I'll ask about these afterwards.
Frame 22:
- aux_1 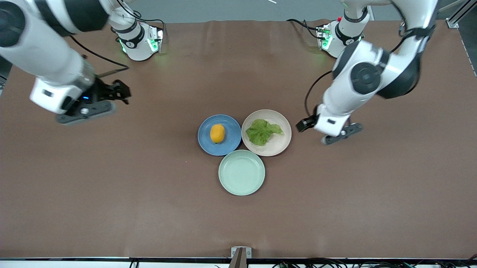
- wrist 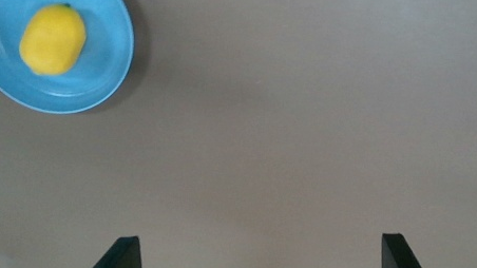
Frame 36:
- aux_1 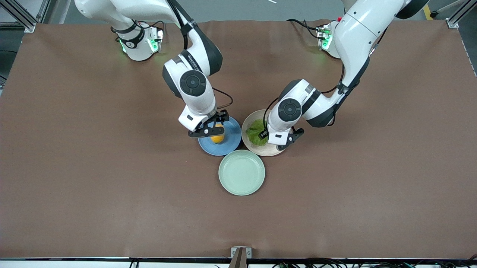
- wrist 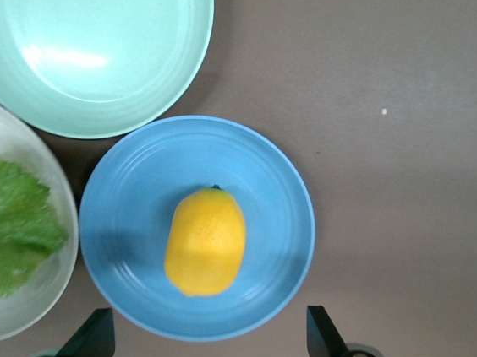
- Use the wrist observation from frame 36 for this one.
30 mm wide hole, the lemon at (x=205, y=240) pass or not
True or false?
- False
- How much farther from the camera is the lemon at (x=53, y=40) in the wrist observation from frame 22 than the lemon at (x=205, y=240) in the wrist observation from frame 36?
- 227 mm
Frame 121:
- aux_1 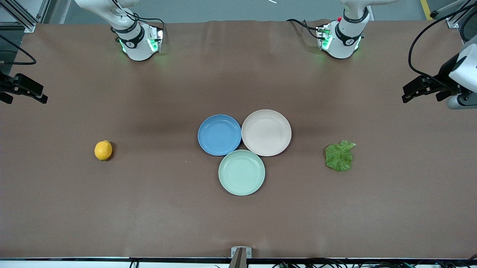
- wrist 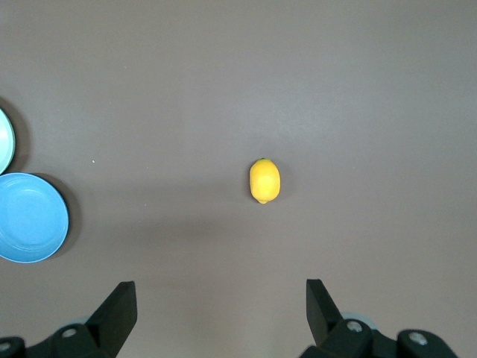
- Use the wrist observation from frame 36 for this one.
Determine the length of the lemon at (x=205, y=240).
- 83 mm
